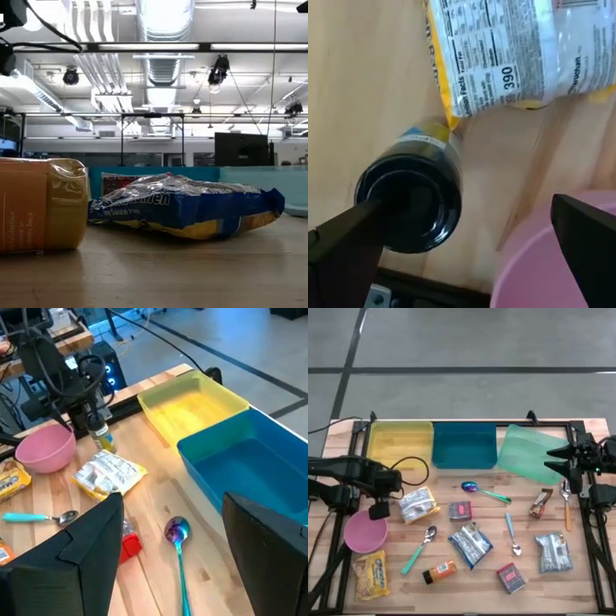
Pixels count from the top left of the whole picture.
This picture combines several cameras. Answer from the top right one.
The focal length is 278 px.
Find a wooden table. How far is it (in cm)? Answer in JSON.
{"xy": [341, 86], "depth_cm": 20.2}
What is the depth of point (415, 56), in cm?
19.4
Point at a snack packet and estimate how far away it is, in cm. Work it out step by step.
Pixel: (525, 51)
Endpoints: (433, 65), (615, 65)
Apparent size = 615 − 433 = 182 px
Physical size ≈ 10.3 cm
Distance from the camera = focal length × physical size / apparent size = 278 × 10.3 / 182 = 15.7 cm
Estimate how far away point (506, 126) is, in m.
0.204
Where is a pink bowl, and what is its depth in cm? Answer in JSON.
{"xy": [540, 270], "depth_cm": 20.3}
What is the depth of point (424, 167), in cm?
10.2
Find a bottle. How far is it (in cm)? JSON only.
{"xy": [411, 201], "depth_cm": 10.5}
